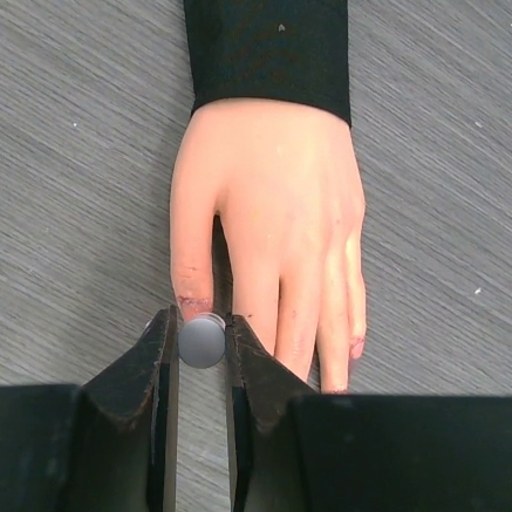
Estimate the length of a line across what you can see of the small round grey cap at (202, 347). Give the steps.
Actual size ≈ 1.8 cm
Endpoints: (202, 314), (202, 368)
Apparent size = 368 - 314 = 54 px
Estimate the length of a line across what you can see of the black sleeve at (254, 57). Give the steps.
Actual size ≈ 6.6 cm
Endpoints: (190, 57), (347, 57)
Apparent size = 347 - 190 = 157 px
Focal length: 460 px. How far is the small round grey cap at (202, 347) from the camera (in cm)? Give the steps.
Distance from the camera = focal length * actual size / apparent size = 460 * 1.8 / 54 = 15.3 cm
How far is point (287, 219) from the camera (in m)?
0.178
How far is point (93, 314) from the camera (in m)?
0.200
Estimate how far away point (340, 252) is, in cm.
19.2
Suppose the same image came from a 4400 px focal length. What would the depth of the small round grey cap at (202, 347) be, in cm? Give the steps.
Distance from the camera = focal length * actual size / apparent size = 4400 * 1.8 / 54 = 146.7 cm
